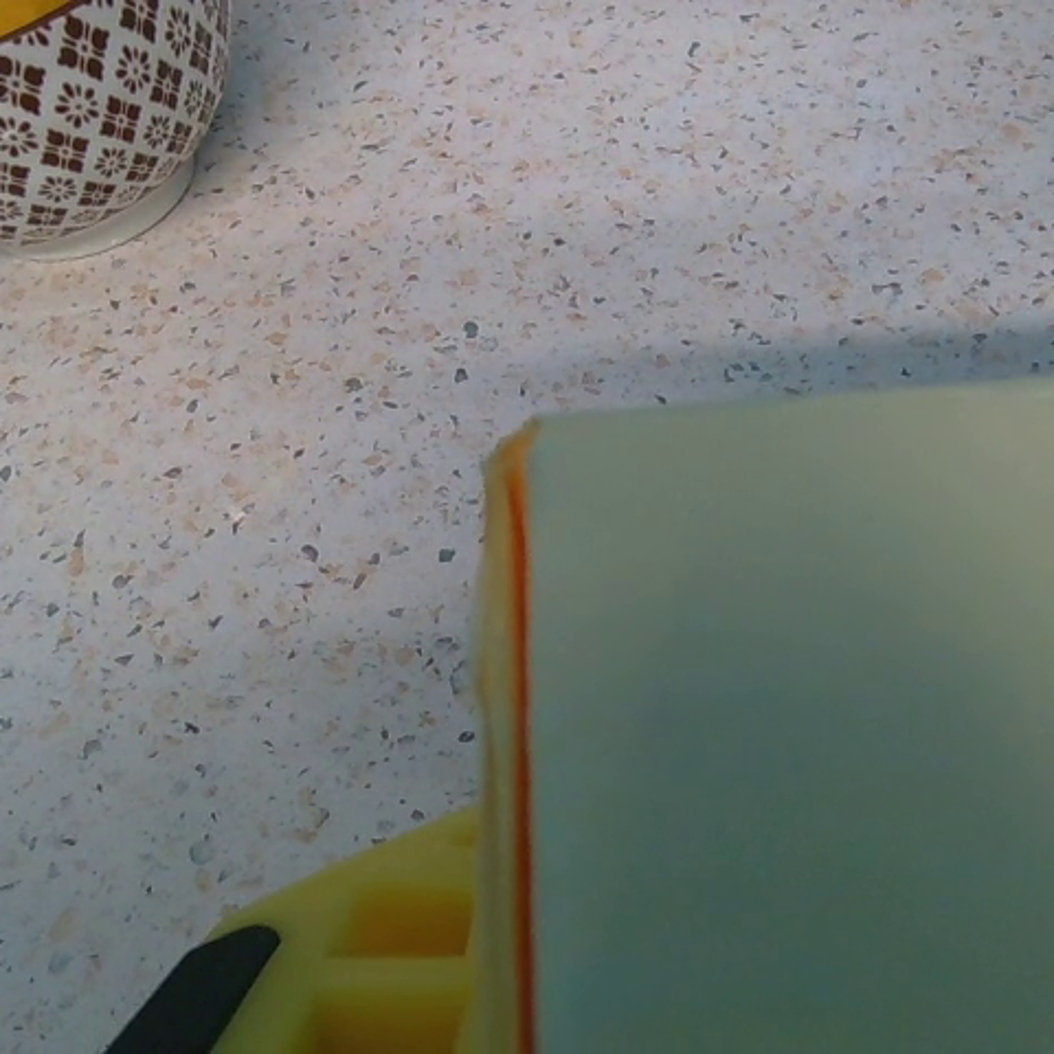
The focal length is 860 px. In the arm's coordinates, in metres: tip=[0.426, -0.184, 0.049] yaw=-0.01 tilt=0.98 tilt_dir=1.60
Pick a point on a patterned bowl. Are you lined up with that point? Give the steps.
Patterned bowl: pixel (42, 143)
Spot straight below the gripper: (593, 883)
Offset right in the image ≈ -0.096 m
Offset up in the image ≈ 0.117 m
Image right, in the arm's axes = (cos(yaw), sin(yaw)) = (cos(-0.01), sin(-0.01)) = (1.000, -0.010)
Image up, in the arm's axes = (-sin(yaw), cos(yaw)) = (0.010, 1.000)
Move = offset right × image right + offset up × image up = -0.096 × (1.000, -0.010) + 0.117 × (0.010, 1.000) = (-0.095, 0.118) m
Goal = tip + move = (0.426, -0.184) + (-0.095, 0.118) = (0.331, -0.066) m
Distance to move = √((-0.095)² + 0.118²) = 0.151 m
Lined up (within 0.02 m)? 0.151 ≥ 0.02, so no
